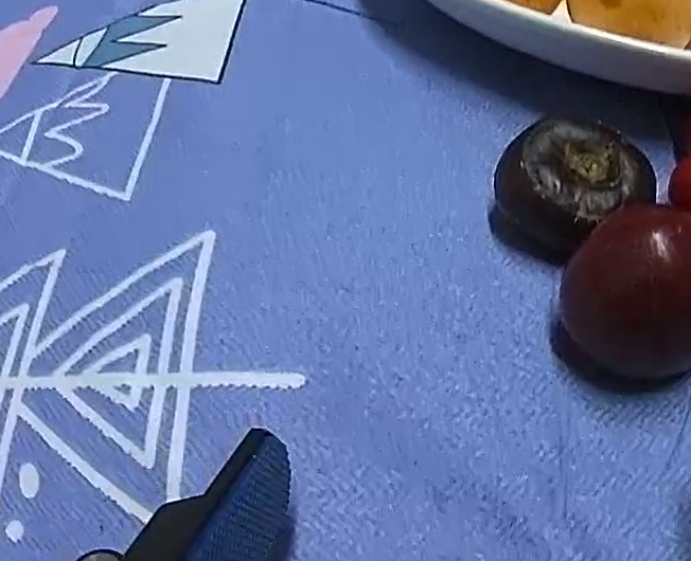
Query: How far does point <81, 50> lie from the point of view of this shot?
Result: 27.4 cm
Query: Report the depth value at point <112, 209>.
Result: 20.4 cm
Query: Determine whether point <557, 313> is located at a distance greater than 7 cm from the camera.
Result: yes
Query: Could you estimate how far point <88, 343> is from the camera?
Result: 17.2 cm
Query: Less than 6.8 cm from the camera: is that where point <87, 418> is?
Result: no
